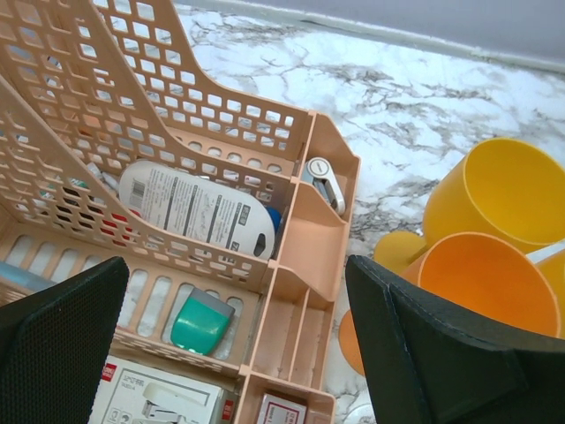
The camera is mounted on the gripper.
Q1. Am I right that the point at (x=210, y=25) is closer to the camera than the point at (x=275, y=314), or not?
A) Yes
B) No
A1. B

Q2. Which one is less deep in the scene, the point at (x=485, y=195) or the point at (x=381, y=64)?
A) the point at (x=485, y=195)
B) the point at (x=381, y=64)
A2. A

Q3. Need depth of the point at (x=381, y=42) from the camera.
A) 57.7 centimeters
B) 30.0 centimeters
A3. A

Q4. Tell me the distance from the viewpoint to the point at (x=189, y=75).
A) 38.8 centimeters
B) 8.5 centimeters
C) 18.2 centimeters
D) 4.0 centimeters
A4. A

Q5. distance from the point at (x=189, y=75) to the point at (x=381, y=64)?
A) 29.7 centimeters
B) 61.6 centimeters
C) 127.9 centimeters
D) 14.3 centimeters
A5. A

